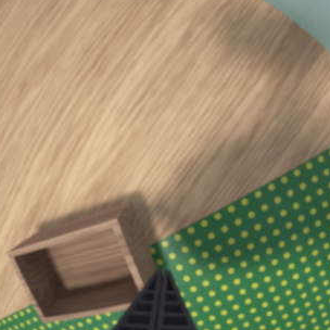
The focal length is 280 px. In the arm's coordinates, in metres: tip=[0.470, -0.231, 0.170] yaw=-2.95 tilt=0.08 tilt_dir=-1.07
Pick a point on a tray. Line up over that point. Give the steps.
Tray: pixel (85, 265)
Where the gripper would land: (171, 235)
Gap right in the picture ≈ -0.076 m
Gap up in the picture ≈ -0.030 m
Picture right, in the arm's axes = (cos(yaw), sin(yaw)) = (cos(-2.95), sin(-2.95)) = (-0.982, -0.190)
Picture up, in the arm's axes = (-sin(yaw), cos(yaw)) = (0.190, -0.982)
Move = gap right * picture right + gap up * picture up = -0.076 * (-0.982, -0.190) + (-0.030) * (0.190, -0.982) = (0.069, 0.044) m
Target = tip + move = (0.470, -0.231) + (0.069, 0.044) = (0.539, -0.187) m
Length of the move = sqrt(0.069^2 + 0.044^2) = 0.082 m
Already lined up (within 0.02 m)? 0.082 >= 0.02, so no
